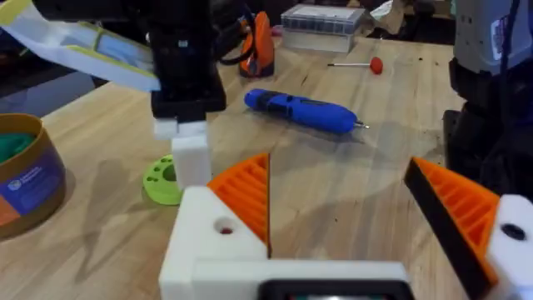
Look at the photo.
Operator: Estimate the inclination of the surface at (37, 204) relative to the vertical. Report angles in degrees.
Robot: 8
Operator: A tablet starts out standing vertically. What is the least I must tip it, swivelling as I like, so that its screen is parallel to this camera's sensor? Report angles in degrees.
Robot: 37
